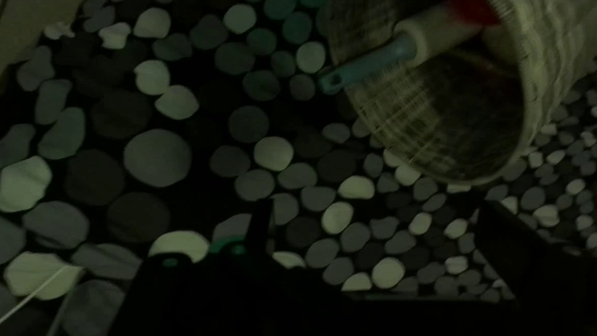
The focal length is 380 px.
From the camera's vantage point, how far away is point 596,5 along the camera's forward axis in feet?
1.138

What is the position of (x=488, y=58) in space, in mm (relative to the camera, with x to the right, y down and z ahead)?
(251, -145, 497)

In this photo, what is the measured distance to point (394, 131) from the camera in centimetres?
52.0

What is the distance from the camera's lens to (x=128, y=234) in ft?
1.701

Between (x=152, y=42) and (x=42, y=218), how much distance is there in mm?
273

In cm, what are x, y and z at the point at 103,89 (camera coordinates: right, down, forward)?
(-25.2, -10.2, 49.2)

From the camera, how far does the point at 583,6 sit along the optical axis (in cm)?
33.2

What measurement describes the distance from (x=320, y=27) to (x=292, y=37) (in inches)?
1.61

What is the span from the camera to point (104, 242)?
51.5 cm

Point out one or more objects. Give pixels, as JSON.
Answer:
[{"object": "roller", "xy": [409, 45]}]

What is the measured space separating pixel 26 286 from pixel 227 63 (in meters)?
0.405

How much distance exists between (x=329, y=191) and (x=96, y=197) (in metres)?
0.323

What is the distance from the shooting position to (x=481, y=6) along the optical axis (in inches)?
16.93

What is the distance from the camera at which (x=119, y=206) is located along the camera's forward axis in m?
0.510

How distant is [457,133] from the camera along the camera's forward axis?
50.0cm
